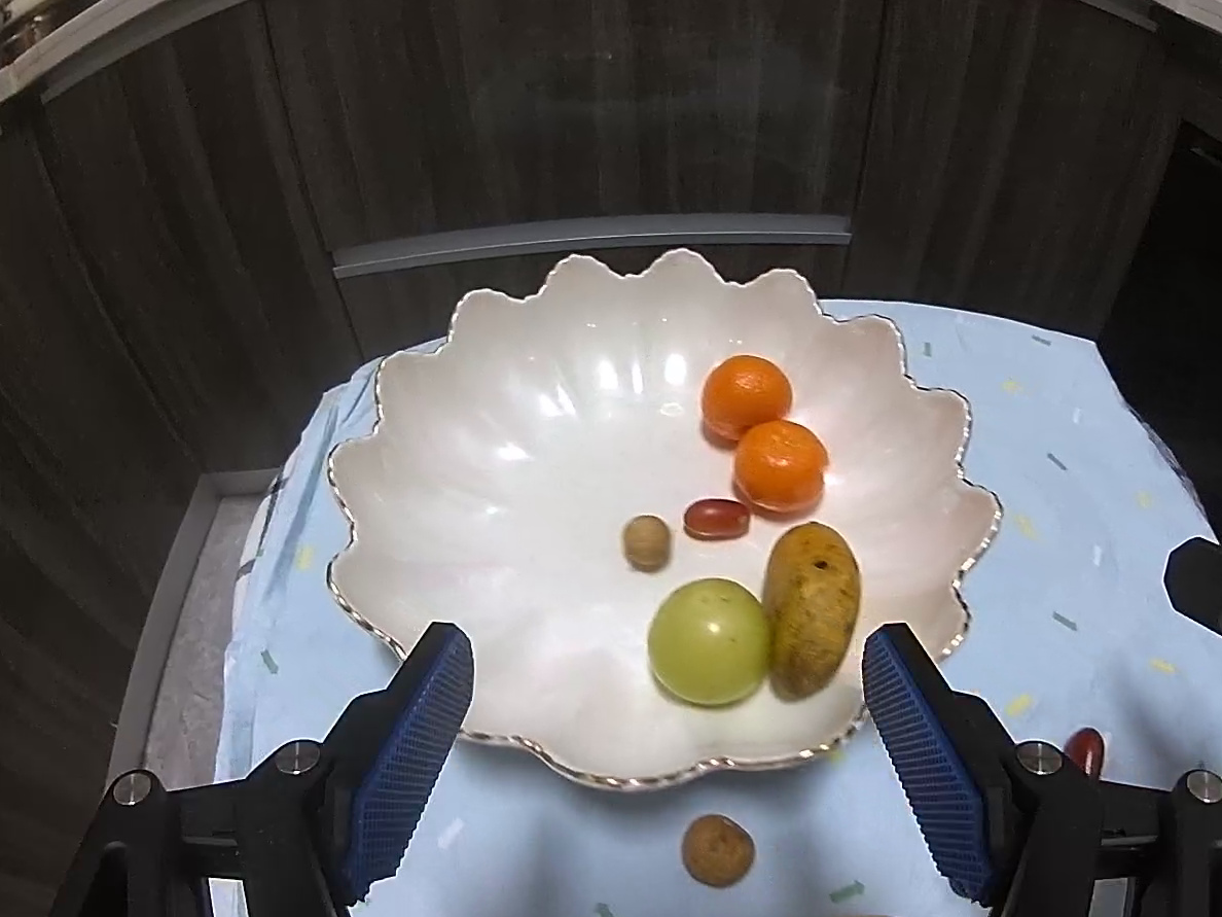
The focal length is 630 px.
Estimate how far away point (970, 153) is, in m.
0.571
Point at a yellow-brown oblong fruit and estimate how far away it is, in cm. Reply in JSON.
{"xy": [815, 586], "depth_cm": 22.2}
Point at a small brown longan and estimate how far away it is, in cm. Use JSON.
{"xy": [717, 850], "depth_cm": 19.2}
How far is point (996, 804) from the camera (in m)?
0.063
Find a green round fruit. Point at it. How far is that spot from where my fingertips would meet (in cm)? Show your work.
Where the fingertips would meet: pixel (665, 632), depth ≈ 13.1 cm
Green round fruit: pixel (712, 637), depth ≈ 21.9 cm
Ahead = object depth - fingertip depth = 21.9 - 13.1 = 8.8 cm
Right of the fingertips ≈ 1.6 cm
Down from the fingertips ≈ 2.6 cm
Straight-line distance = sqrt(ahead^2 + right^2 + down^2) = sqrt(8.8^2 + 1.6^2 + 2.6^2) = 9.3 cm
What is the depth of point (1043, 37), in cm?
45.6
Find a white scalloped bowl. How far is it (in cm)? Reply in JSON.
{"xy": [506, 465], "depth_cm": 31.9}
